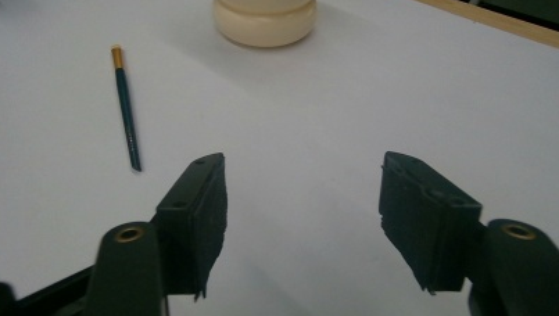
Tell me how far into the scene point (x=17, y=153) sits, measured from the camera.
195 mm.
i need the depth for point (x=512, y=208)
178 mm.
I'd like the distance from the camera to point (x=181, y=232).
68 mm.
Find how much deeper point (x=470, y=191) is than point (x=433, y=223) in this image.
111 mm.
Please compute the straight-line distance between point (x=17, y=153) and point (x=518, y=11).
1883 mm.
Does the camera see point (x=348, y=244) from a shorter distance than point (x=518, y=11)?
Yes.
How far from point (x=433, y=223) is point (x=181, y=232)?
60 mm.
